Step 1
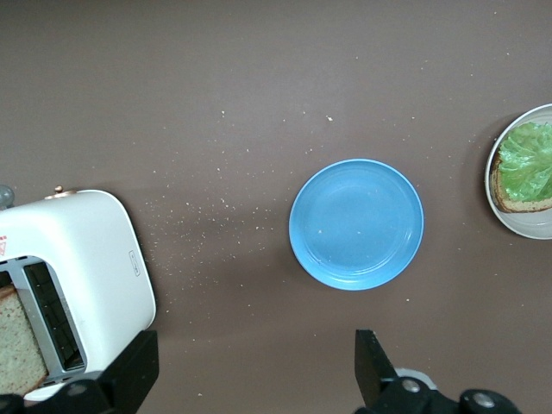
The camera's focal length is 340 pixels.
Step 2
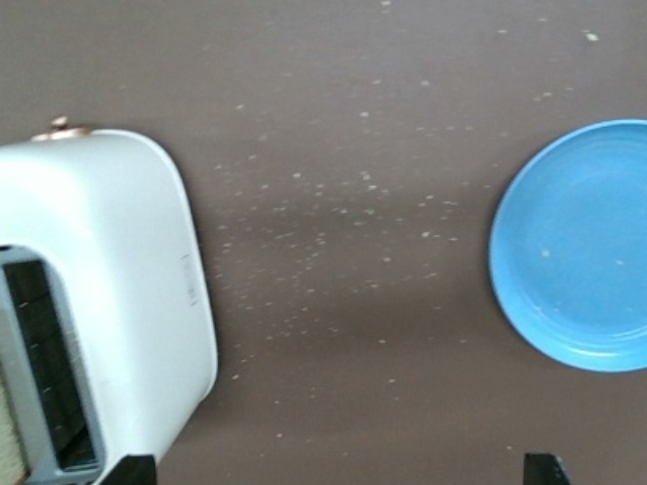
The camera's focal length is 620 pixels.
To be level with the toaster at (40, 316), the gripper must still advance 200 mm.
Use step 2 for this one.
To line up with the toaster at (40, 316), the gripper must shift left.
